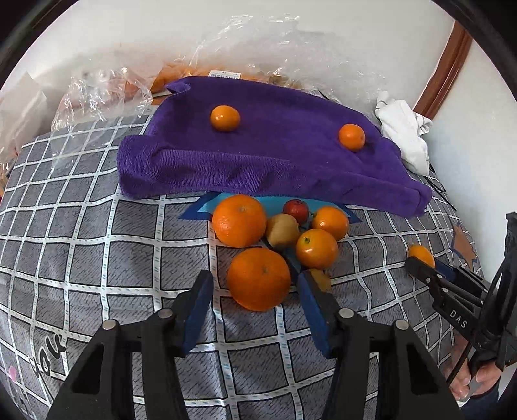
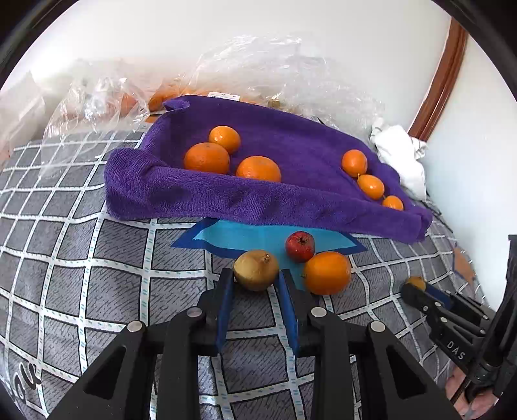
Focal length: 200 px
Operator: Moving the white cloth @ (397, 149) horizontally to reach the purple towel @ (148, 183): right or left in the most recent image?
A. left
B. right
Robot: A
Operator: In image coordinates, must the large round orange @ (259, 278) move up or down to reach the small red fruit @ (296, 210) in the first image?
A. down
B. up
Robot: B
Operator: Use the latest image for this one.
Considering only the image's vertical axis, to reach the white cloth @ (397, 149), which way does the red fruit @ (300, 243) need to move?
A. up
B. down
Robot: A
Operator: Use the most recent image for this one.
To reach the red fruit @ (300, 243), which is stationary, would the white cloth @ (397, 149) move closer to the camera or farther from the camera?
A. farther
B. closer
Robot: B
